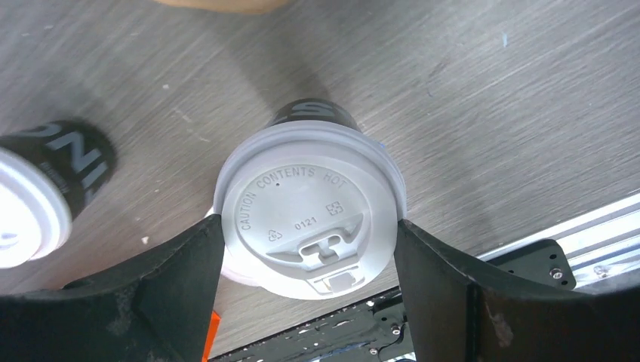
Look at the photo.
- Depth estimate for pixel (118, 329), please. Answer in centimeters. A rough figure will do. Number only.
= 7
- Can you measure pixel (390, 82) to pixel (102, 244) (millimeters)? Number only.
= 338
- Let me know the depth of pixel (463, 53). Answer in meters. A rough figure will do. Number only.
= 0.23
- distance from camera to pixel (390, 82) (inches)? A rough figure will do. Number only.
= 10
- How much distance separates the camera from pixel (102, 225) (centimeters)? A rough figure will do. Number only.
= 34
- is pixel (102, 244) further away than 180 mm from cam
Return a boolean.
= True
